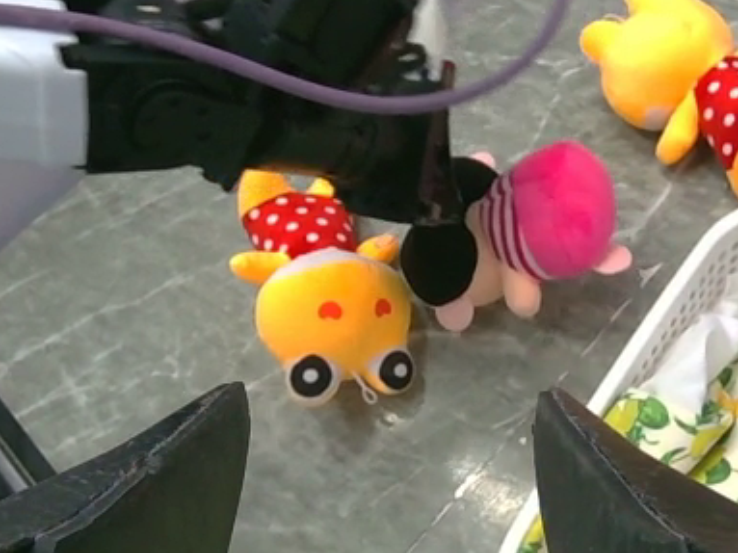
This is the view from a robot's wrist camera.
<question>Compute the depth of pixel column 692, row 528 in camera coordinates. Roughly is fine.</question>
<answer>76 millimeters</answer>
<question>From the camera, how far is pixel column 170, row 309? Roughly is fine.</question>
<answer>662 millimeters</answer>
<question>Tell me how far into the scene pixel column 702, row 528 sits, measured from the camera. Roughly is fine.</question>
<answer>76 millimeters</answer>
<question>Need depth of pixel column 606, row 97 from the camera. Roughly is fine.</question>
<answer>659 millimeters</answer>
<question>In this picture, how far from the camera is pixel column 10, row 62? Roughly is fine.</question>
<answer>300 millimeters</answer>
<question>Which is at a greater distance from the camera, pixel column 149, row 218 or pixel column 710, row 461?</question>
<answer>Pixel column 149, row 218</answer>
